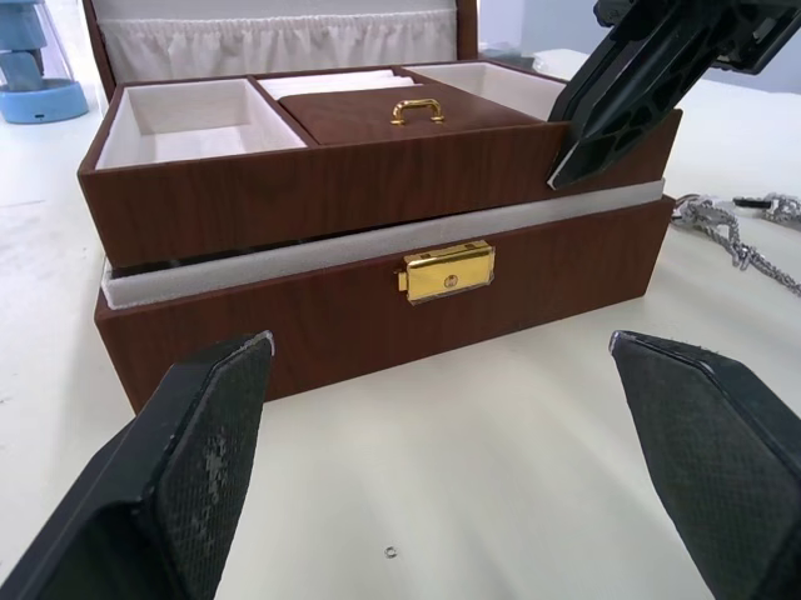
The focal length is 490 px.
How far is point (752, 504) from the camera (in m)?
0.063
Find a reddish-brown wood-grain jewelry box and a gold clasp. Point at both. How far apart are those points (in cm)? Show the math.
Reddish-brown wood-grain jewelry box: pixel (273, 203), depth ~ 14.8 cm
Gold clasp: pixel (454, 269), depth ~ 17.2 cm
Offset in the image plane ~ 6.0 cm
Depth offset = 17.2 - 14.8 = 2.4 cm
Total distance = sqrt(offset in the image plane**2 + depth offset**2) = sqrt(6.0**2 + 2.4**2) = 6.5 cm
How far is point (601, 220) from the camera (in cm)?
19.6
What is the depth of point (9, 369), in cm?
19.8
